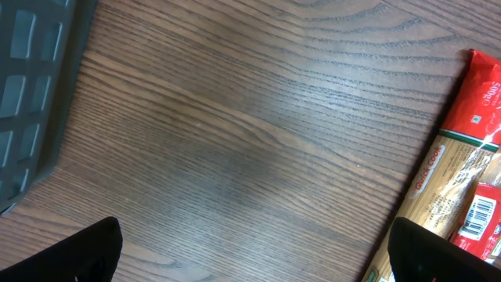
To center on the pasta package at (x=465, y=146), the arm must translate right.
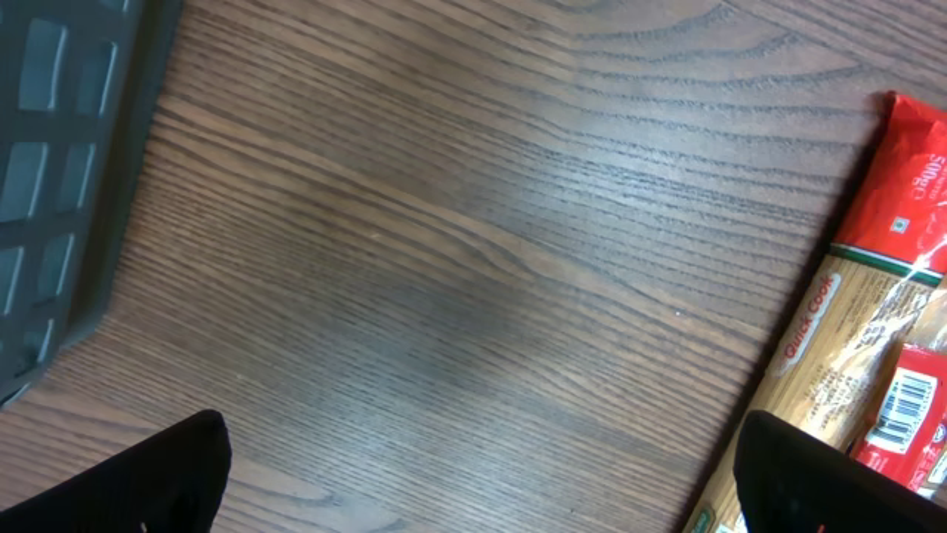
To center on the red packet at (x=898, y=449), the arm must translate right.
